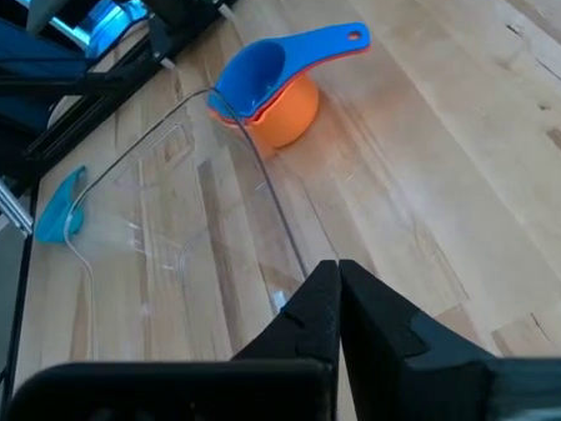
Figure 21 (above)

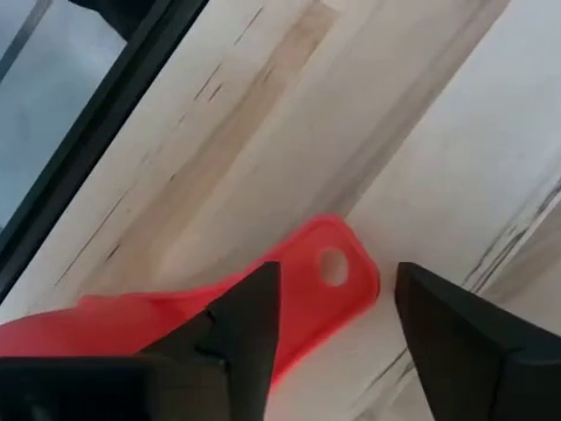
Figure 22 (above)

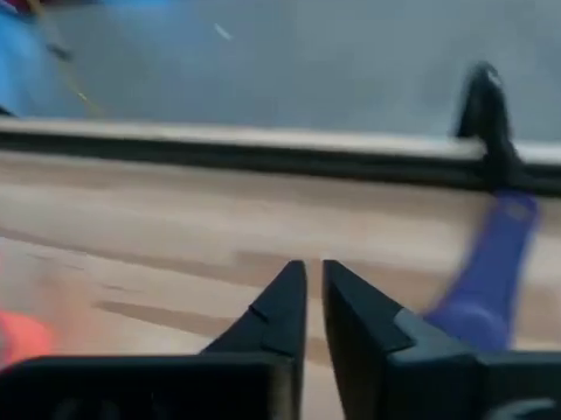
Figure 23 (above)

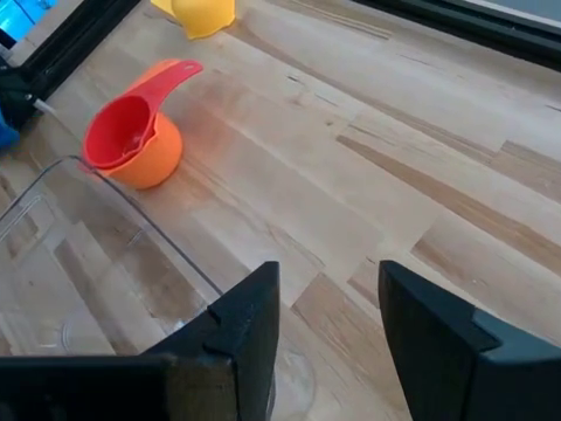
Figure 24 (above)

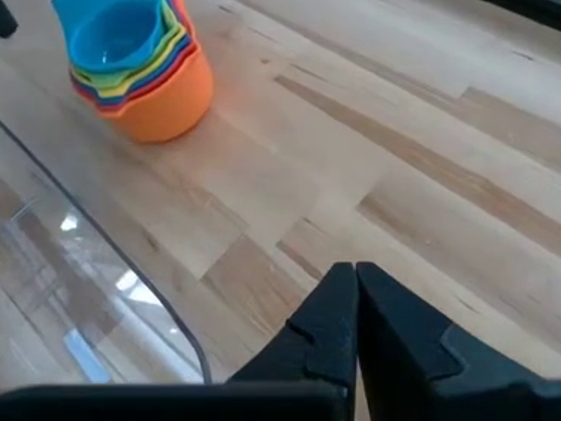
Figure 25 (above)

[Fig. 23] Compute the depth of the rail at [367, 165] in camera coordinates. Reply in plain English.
The camera's distance to the rail at [367, 165] comes out to 302 mm.
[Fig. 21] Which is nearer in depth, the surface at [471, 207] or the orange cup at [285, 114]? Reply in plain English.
Comparing the surface at [471, 207] and the orange cup at [285, 114], the smaller distance from the camera belongs to the surface at [471, 207].
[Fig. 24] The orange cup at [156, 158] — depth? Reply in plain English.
In camera coordinates, the orange cup at [156, 158] has a depth of 367 mm.
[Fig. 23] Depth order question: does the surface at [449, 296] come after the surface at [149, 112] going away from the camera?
No.
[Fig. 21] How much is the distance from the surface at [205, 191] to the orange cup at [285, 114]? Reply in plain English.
Taking depth into account, the surface at [205, 191] and the orange cup at [285, 114] are 128 mm apart.
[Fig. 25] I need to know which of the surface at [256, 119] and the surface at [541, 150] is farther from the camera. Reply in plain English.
Looking at the surface at [256, 119] and the surface at [541, 150], the one further back is the surface at [256, 119].
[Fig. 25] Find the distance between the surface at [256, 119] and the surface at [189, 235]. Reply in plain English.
The distance of the surface at [256, 119] from the surface at [189, 235] is about 93 mm.
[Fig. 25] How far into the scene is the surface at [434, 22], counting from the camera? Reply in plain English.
The surface at [434, 22] is at a depth of 338 mm.
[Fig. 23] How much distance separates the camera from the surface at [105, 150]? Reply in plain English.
The camera sees the surface at [105, 150] at a depth of 381 mm.
